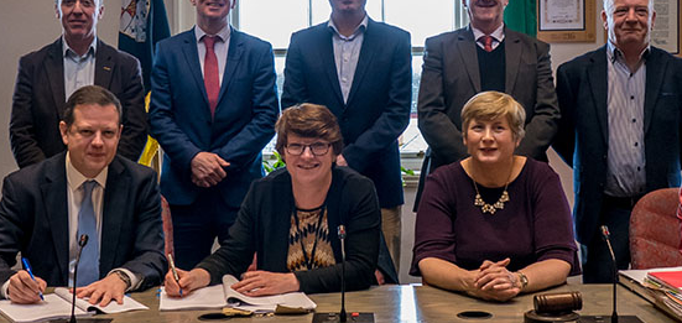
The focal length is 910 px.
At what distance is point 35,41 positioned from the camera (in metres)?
4.41

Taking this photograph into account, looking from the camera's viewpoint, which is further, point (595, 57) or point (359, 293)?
point (595, 57)

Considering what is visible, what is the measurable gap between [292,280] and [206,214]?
952 millimetres

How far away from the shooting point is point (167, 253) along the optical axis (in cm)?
307

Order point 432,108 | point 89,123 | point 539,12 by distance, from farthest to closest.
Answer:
1. point 539,12
2. point 432,108
3. point 89,123

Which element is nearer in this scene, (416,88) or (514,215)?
(514,215)

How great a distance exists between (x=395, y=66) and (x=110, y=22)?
177 cm

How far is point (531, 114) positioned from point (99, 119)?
1.52 meters

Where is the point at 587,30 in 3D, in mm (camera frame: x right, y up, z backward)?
(1172, 625, -4356)

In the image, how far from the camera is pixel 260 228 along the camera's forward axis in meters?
2.63

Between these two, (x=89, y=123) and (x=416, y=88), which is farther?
(x=416, y=88)

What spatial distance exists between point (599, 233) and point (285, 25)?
6.50 feet

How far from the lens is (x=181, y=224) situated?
3260 mm

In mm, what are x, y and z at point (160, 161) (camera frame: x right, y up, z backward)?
(-834, 0, -4167)

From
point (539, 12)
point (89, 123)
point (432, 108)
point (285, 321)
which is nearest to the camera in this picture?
point (285, 321)

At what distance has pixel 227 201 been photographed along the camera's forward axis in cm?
322

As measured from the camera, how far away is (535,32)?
418cm

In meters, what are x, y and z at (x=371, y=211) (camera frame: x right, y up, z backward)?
(0.09, -0.14, -2.61)

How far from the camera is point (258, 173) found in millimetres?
3321

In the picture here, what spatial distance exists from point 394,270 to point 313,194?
0.41 metres

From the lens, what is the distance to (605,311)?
2157 mm

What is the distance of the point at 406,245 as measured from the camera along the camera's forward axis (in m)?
4.44

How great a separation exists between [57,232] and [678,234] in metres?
1.84
